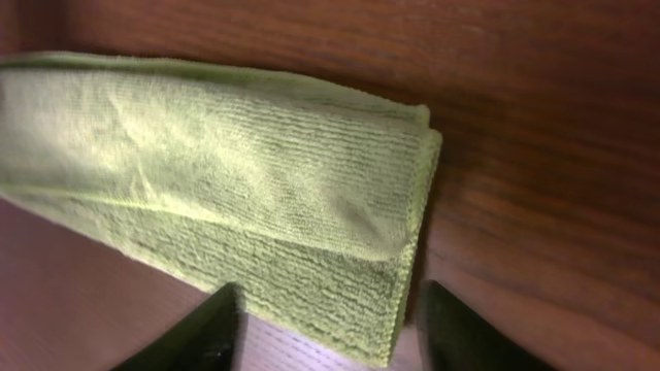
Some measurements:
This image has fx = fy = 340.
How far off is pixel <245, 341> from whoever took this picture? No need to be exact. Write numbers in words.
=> eighteen centimetres
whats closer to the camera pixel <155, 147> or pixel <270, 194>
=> pixel <270, 194>
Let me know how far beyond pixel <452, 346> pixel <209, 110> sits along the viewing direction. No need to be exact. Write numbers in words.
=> seven centimetres
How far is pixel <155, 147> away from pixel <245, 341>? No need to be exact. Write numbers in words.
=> eleven centimetres
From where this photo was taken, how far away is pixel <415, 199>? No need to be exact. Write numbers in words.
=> eleven centimetres
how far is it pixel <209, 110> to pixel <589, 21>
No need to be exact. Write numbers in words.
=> fourteen centimetres
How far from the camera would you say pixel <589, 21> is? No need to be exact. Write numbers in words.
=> eleven centimetres
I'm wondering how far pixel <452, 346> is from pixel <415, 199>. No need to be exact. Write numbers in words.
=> five centimetres
